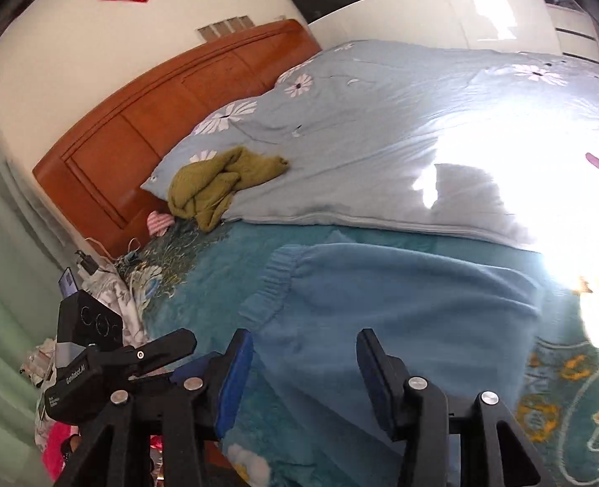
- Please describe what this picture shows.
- Black robot grippers reach toward a blue garment laid on a bed that has a wooden headboard, a floral cover and a crumpled olive garment near the head end.
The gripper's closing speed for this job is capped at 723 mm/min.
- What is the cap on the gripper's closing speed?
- 723 mm/min
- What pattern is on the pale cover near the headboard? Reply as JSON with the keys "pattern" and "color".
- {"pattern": "daisy-like flowers", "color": "white"}
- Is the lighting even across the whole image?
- No, the right side is washed out by bright light.
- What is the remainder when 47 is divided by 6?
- The remainder is 5.
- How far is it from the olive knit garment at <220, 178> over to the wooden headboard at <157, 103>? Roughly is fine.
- 58 centimeters
